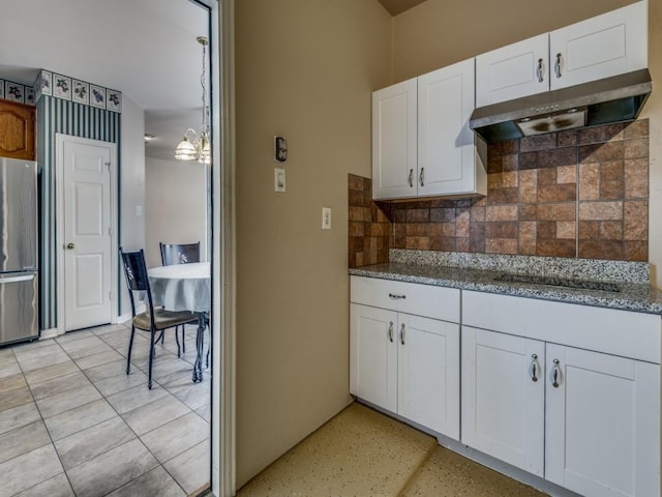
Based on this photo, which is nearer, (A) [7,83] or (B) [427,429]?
(B) [427,429]

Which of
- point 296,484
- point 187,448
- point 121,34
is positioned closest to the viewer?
point 296,484

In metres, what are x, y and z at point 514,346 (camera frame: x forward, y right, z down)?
(1.40, 0.81, 0.43)

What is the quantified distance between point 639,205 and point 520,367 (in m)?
0.98

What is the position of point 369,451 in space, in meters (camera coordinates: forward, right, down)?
(1.62, 0.20, 1.03)

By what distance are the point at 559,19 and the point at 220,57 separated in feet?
5.93

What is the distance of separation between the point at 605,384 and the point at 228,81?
6.16ft

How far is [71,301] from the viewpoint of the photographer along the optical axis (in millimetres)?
3559

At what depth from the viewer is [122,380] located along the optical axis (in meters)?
2.44

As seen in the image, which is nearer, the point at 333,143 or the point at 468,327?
the point at 468,327

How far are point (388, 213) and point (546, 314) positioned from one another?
1.27m

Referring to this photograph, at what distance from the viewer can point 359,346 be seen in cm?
198

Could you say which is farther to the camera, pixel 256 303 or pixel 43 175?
pixel 43 175

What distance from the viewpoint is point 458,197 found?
2004 mm

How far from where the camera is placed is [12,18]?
2449mm

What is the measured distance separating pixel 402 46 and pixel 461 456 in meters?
2.65

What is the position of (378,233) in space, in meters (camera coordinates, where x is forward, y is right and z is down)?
(2.28, 0.34, -0.11)

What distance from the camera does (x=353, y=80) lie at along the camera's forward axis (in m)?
2.02

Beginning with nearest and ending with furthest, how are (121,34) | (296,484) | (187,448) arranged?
(296,484) < (187,448) < (121,34)

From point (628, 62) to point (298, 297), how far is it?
1.79 m

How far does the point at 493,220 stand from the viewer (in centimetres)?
195

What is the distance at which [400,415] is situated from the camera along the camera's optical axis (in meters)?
1.81

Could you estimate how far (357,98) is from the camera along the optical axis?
6.75 ft
